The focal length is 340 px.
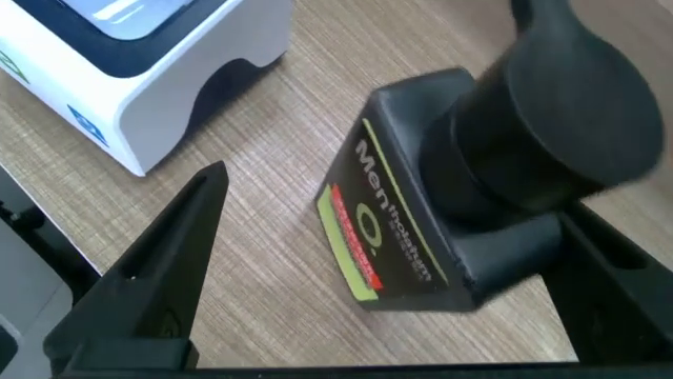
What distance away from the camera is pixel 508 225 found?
0.265 ft

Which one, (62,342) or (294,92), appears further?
(294,92)

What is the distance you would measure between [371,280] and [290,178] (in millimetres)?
78

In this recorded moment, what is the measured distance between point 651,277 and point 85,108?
178 millimetres

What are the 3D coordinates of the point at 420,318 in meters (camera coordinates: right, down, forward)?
(0.044, 0.068, 0.180)

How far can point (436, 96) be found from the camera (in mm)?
92

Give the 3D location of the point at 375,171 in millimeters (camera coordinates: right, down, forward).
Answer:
(11, -5, 98)

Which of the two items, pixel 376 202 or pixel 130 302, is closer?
pixel 130 302

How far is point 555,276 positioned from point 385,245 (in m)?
0.048

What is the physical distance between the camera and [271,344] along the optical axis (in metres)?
0.160

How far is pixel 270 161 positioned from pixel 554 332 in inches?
7.41

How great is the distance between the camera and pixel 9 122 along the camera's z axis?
162 mm

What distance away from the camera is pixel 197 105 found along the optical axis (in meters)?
0.159

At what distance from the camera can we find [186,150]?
176mm

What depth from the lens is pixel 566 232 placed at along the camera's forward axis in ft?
0.285

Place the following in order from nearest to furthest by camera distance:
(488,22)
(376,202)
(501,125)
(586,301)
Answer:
(501,125)
(586,301)
(376,202)
(488,22)

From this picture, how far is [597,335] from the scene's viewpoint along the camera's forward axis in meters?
0.078

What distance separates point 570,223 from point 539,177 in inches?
1.46

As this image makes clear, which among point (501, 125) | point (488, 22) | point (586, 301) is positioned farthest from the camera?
point (488, 22)

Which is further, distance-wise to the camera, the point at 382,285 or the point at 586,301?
the point at 382,285

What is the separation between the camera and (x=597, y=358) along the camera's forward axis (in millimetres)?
78

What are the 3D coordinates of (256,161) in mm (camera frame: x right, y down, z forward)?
(-43, -15, 185)

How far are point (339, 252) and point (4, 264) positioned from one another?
0.701 m
